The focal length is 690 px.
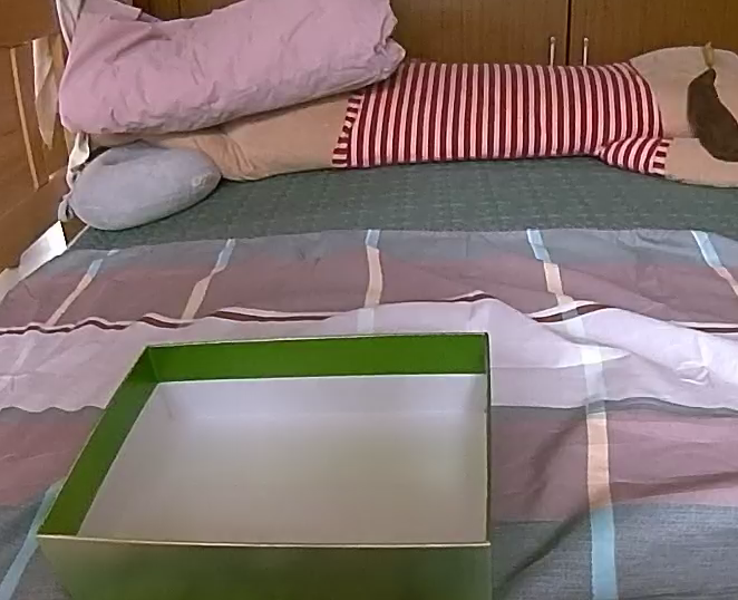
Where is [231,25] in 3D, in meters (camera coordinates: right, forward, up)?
(-0.244, 1.057, 0.453)

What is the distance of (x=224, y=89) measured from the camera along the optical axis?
100.7cm

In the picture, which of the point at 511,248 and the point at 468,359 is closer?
the point at 468,359

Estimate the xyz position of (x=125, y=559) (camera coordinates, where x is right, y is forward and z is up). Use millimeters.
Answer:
(-148, 362, -139)

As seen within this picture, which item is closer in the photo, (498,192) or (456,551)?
(456,551)

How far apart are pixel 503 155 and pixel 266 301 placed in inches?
21.58

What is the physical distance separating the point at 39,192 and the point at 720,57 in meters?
1.142

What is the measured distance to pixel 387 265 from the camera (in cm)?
78.0

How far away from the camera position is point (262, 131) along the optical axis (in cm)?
110.5

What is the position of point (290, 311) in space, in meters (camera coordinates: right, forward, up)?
(-0.082, 0.719, -0.010)

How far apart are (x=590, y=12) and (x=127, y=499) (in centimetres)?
118.7

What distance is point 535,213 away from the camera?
0.906 metres

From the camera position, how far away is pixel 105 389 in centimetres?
63.2

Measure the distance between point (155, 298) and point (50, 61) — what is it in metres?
0.542

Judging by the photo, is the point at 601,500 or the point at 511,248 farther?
the point at 511,248

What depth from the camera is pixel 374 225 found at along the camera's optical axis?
911mm

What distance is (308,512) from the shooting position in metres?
0.455

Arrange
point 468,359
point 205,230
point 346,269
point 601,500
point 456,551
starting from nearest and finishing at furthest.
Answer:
point 456,551 → point 601,500 → point 468,359 → point 346,269 → point 205,230

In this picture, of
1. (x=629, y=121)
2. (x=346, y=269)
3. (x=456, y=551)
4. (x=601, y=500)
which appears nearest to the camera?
(x=456, y=551)

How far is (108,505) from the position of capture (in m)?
0.453

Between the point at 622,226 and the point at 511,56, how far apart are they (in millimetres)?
594

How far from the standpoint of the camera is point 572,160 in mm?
1109

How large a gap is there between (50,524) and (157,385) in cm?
18.1
